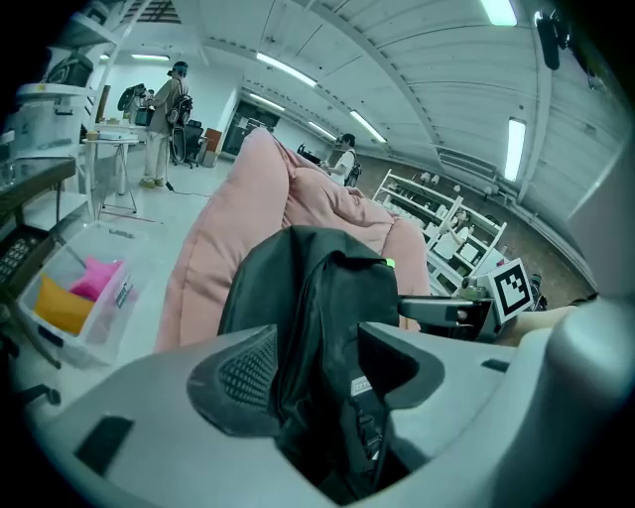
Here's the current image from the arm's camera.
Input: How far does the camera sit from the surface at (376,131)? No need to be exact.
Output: 301 cm
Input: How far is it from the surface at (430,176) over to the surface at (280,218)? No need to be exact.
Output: 421 cm
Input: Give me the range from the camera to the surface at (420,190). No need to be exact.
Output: 310 cm
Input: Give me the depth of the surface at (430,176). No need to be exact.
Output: 292 cm
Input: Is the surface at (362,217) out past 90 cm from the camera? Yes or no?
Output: no
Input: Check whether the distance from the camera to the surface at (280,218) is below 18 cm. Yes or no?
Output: no
